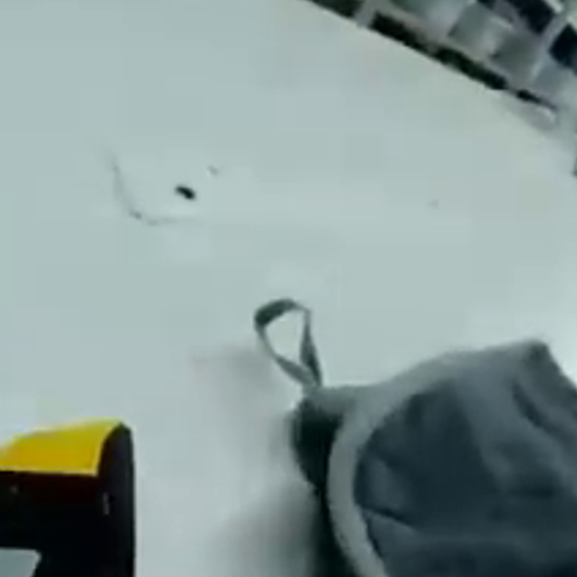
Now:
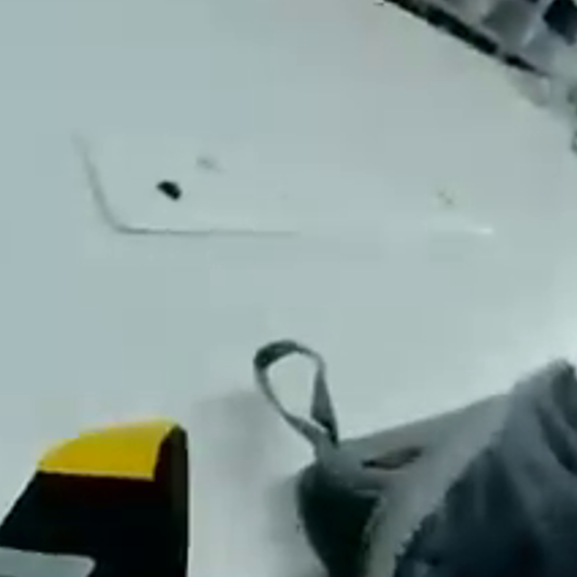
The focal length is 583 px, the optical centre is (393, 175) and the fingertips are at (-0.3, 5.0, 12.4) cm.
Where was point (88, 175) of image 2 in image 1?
[112, 176]
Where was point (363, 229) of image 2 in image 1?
[353, 223]
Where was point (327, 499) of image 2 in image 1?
[314, 430]
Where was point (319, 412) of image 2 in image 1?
[306, 355]
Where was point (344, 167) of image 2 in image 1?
[335, 172]
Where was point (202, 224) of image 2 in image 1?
[206, 214]
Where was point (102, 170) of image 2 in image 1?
[122, 169]
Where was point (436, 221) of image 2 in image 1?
[429, 220]
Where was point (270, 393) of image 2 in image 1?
[268, 345]
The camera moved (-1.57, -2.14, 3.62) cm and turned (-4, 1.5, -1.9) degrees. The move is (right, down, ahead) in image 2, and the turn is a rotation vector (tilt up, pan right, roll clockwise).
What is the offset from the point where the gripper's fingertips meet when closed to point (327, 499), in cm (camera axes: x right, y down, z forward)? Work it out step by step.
Match in image 1: (314, 430)
Lens distortion: too large to triangulate
Depth ≈ 14.7 cm
Right of the camera ≈ -1.9 cm
Down from the camera ≈ 9.2 cm
From the fingertips = (right, down, depth) - fingertips = (-1.9, 9.2, 14.7) - (-0.3, 5.0, 12.4) = (-1.6, 4.2, 2.3) cm
Would closing now pinch that exact spot? no
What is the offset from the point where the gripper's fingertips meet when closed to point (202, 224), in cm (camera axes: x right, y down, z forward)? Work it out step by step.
Match in image 1: (206, 214)
Lens distortion: small
Corrected for the turn = (206, 214) rotated by (4, -1.5, 1.9) degrees = (189, 167)
Disparity in y = 167 - 224 = -57 px
Pixels from centre = 167 - 175 = -8 px
Depth = (focal length * move down - pixels from centre * move ahead) / disparity = (583 * (-2.14) - (-8) * 3.62) / (-57) = (-1247.62 - (-28.96)) / (-57) = -1218.66 / (-57) = 21.4 cm
Right of the camera ≈ -7.3 cm
Down from the camera ≈ 1.9 cm
From the fingertips = (right, down, depth) - fingertips = (-7.3, 1.9, 21.4) - (-0.3, 5.0, 12.4) = (-7.0, -3.1, 9.0) cm
Would closing now pinch that exact spot? no
